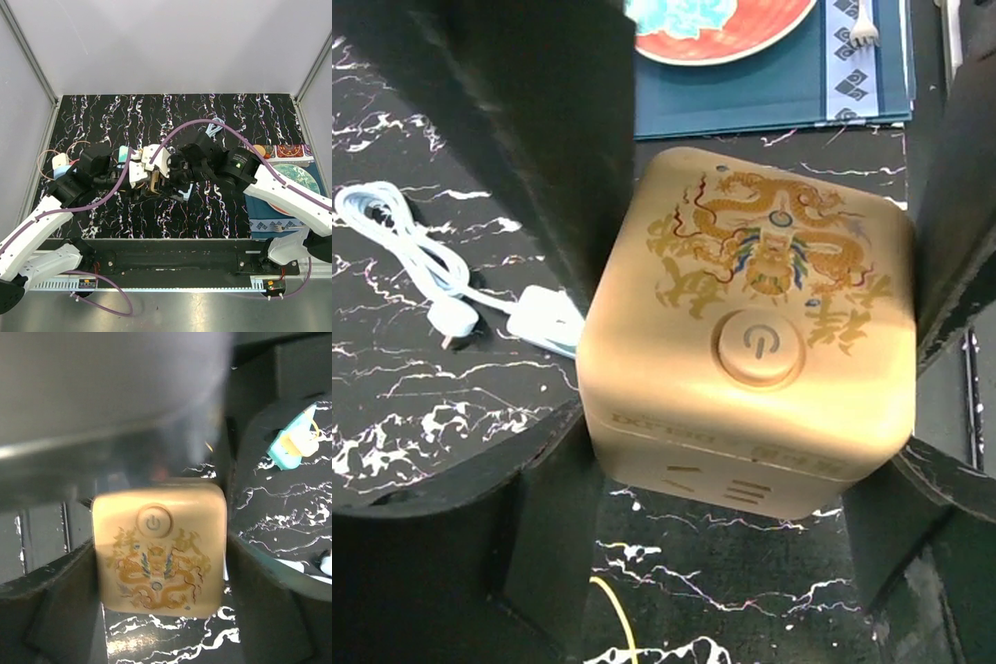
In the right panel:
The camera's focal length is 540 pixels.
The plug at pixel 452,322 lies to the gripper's left.
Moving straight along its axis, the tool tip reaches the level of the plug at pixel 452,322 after 213 mm.
